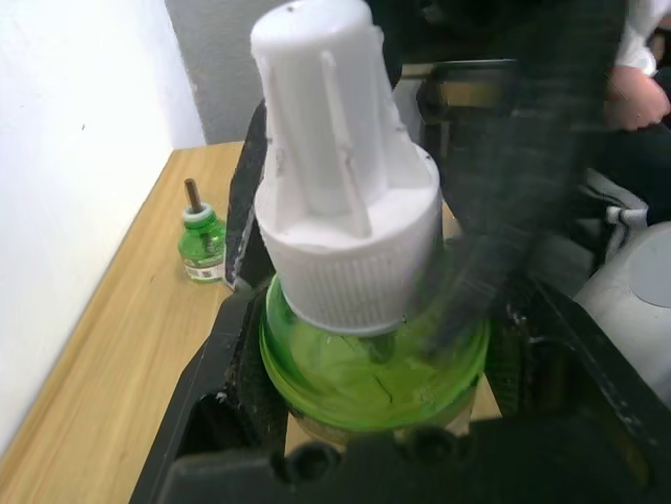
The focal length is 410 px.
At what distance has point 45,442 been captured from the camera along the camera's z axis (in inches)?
8.20

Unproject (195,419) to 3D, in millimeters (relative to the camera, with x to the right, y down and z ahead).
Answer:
(-21, 25, 61)

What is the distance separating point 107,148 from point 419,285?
0.374 m

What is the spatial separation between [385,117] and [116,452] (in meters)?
0.221

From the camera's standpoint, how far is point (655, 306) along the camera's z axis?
0.866 ft

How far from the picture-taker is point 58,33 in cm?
30.2

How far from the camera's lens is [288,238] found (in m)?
0.060

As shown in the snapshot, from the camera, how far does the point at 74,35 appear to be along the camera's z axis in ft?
1.060

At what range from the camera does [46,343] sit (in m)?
0.256

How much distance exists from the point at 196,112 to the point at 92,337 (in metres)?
0.454

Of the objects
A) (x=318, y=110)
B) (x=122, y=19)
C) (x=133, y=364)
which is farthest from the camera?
(x=122, y=19)

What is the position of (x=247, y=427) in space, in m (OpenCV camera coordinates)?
(-0.014, 0.028, 0.065)

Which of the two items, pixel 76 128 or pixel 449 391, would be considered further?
pixel 76 128

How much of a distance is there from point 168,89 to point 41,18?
0.234 metres

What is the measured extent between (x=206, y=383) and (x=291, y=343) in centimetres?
1.5

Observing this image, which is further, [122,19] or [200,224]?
[122,19]

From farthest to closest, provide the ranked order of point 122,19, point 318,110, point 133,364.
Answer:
1. point 122,19
2. point 133,364
3. point 318,110

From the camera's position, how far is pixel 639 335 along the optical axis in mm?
268

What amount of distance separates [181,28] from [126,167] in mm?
305

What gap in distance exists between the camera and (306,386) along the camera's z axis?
0.070 meters

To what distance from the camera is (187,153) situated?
1.675ft

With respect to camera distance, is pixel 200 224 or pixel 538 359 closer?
pixel 538 359

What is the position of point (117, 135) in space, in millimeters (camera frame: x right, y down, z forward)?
(-202, -106, 376)
